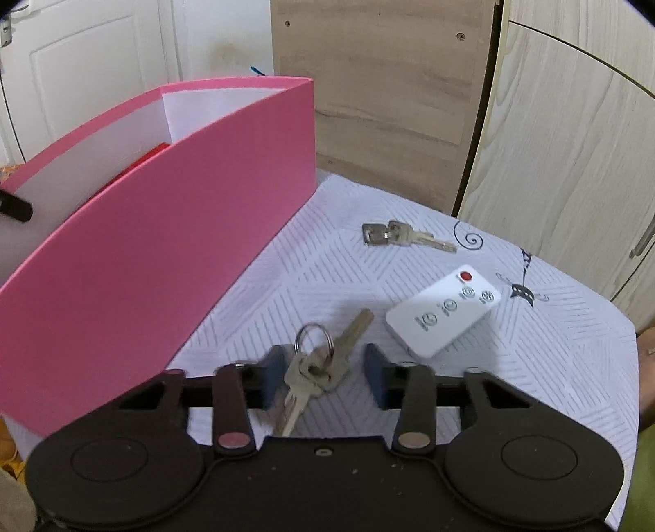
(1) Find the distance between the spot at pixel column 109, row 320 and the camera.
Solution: 11.7 centimetres
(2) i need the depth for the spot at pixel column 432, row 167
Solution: 53.5 centimetres
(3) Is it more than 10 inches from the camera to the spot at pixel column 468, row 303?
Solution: no
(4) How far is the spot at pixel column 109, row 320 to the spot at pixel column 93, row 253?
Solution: 3.5 centimetres
